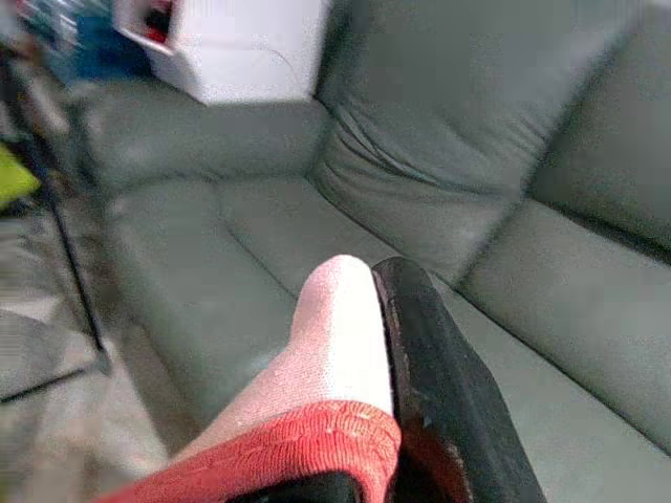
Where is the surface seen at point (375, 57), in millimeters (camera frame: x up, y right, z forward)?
(422, 92, 924)

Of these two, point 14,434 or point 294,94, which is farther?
point 294,94

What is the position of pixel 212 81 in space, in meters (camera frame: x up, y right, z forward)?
(0.372, -0.271, 0.933)

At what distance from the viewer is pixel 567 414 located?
2.016 feet

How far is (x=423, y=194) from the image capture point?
87.0 centimetres

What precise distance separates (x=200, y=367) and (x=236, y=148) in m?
0.524

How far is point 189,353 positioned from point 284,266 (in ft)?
0.766

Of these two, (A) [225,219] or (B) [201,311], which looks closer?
(B) [201,311]

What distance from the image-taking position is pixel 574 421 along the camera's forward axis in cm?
60.7

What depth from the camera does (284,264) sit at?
2.565 feet

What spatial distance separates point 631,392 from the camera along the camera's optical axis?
0.634m

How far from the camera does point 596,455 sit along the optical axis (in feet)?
1.866

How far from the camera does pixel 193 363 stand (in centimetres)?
61.2

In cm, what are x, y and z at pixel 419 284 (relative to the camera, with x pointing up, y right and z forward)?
(-0.7, 1.7, 8.5)

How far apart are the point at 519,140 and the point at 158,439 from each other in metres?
0.948

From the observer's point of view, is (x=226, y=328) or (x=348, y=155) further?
(x=348, y=155)

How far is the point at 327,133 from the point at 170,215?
43.3cm

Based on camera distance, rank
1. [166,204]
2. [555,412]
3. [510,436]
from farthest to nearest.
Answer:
1. [166,204]
2. [555,412]
3. [510,436]

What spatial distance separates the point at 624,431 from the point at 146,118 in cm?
102.6

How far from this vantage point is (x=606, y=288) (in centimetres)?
69.0

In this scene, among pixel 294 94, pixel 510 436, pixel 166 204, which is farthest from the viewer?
pixel 294 94

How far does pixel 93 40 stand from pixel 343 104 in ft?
2.078

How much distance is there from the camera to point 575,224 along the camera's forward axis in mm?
763
